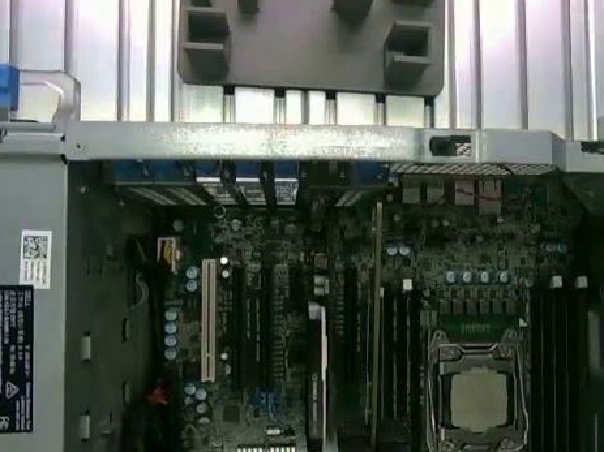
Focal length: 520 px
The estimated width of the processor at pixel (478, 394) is 4.4 centimetres.
